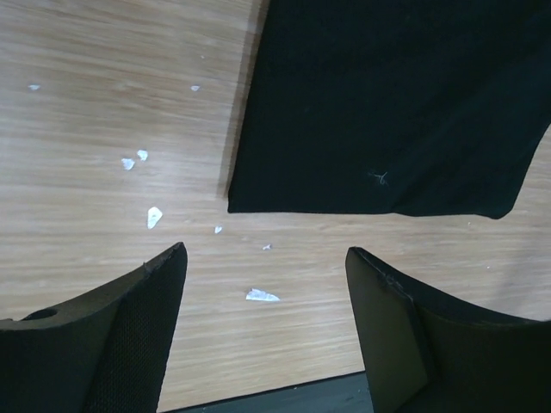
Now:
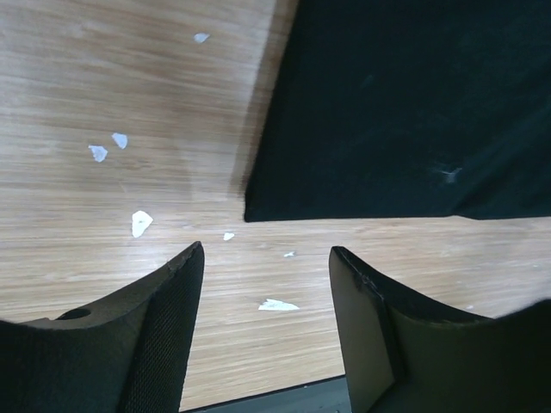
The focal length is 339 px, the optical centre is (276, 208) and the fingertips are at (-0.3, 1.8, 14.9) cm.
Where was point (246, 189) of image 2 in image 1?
[228, 191]
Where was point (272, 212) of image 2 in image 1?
[249, 209]
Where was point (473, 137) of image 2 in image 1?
[392, 149]
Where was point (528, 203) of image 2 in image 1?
[453, 203]
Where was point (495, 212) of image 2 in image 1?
[426, 210]
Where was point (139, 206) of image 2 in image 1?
[153, 204]
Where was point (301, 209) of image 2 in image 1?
[271, 206]
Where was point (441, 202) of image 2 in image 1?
[379, 201]
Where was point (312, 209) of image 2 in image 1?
[279, 206]
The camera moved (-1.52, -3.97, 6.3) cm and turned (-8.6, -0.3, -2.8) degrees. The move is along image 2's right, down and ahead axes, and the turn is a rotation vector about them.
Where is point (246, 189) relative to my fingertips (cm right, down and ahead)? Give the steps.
Same point in image 1: (228, 191)
Lens distortion: small
Corrected for the turn = (228, 191) rotated by (8.6, 0.3, 2.8) degrees = (231, 137)
Shift in y = 137 - 189 = -52 px
Pixels from centre = 137 - 208 = -71 px
Depth = (focal length * move down - pixels from centre * move ahead) / shift = (339 * (-3.97) - (-71) * 6.3) / (-52) = (-1345.83 - (-447.3)) / (-52) = -898.53 / (-52) = 17.3 cm
Right of the camera = (x - centre x) * depth / focal length = (246 - 276) * 17.3 / 339 = -1.5 cm
Down from the camera = (y - centre y) * depth / focal length = (189 - 208) * 17.3 / 339 = -1.0 cm
Offset = (right, down, depth) - fingertips = (-1.5, -1.0, 17.3) - (-0.3, 1.8, 14.9) = (-1.2, -2.8, 2.4) cm
Between the fingers? no
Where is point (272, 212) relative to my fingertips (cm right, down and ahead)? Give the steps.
Same point in image 1: (249, 209)
Lens distortion: small
Corrected for the turn = (249, 209) rotated by (8.6, 0.3, 2.8) degrees = (252, 156)
Shift in y = 156 - 212 = -56 px
Pixels from centre = 156 - 208 = -52 px
Depth = (focal length * move down - pixels from centre * move ahead) / shift = (339 * (-3.97) - (-52) * 6.3) / (-56) = (-1345.83 - (-327.6)) / (-56) = -1018.23 / (-56) = 18.2 cm
Right of the camera = (x - centre x) * depth / focal length = (272 - 276) * 18.2 / 339 = -0.2 cm
Down from the camera = (y - centre y) * depth / focal length = (212 - 208) * 18.2 / 339 = 0.2 cm
Offset = (right, down, depth) - fingertips = (-0.2, 0.2, 18.2) - (-0.3, 1.8, 14.9) = (0.1, -1.6, 3.3) cm
Between the fingers? no
